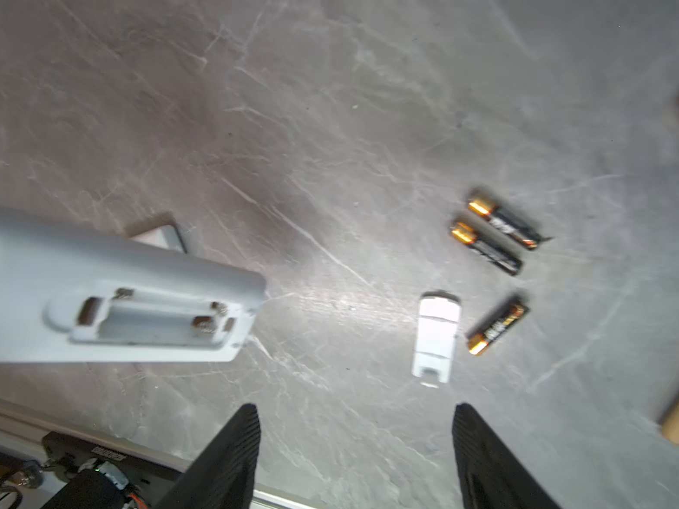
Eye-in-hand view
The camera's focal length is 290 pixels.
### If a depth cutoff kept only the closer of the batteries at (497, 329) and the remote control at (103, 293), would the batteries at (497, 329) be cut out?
yes

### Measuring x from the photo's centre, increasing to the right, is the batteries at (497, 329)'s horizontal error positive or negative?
positive

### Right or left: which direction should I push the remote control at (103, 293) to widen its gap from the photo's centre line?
left

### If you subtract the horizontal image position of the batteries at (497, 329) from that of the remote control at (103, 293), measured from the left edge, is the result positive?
no

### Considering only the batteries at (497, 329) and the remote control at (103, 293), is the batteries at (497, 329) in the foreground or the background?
the background

